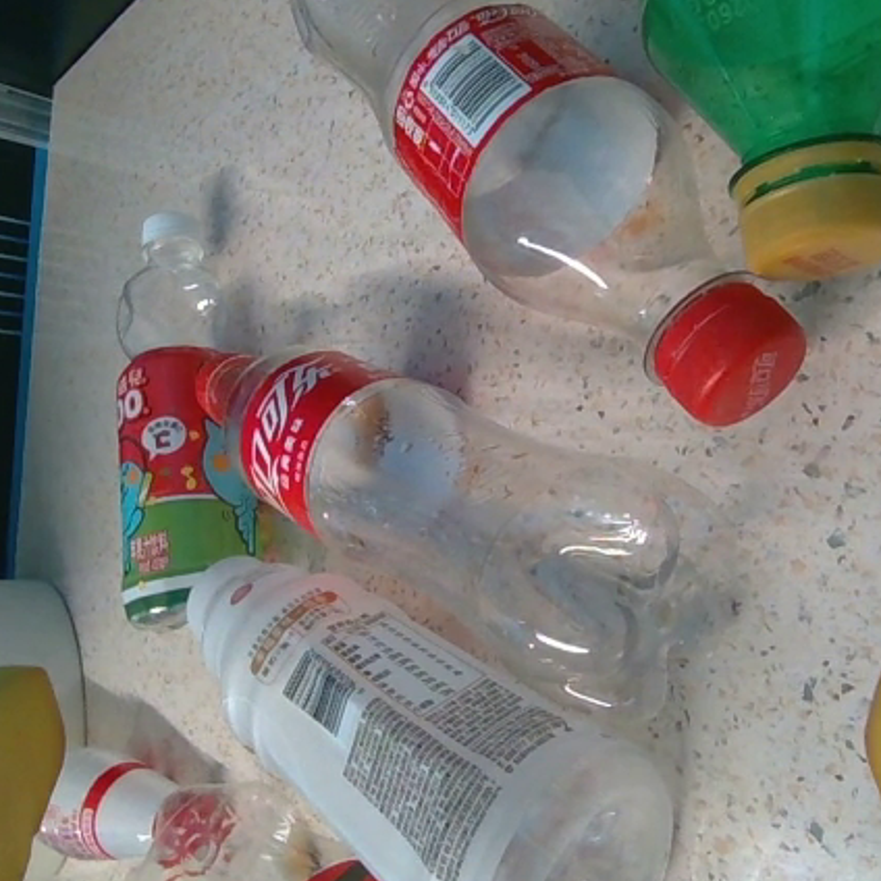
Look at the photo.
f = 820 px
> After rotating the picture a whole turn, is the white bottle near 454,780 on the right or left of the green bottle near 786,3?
left
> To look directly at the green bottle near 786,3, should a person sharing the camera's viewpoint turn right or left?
right
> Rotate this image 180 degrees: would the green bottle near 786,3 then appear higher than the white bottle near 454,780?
no
